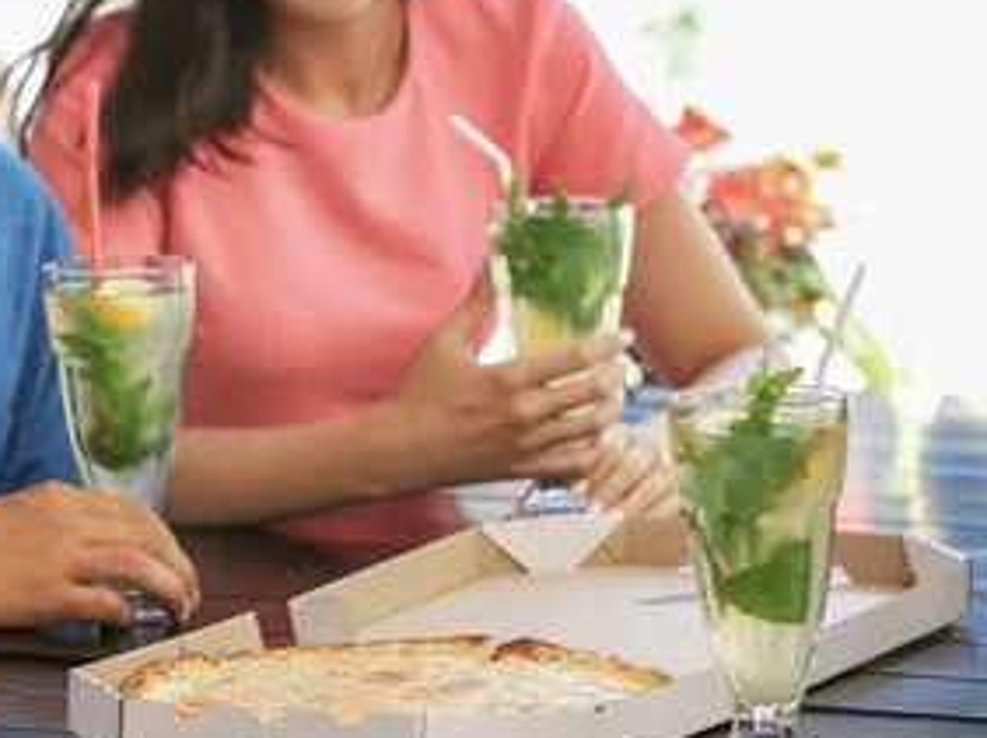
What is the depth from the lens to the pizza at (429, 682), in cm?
238.9
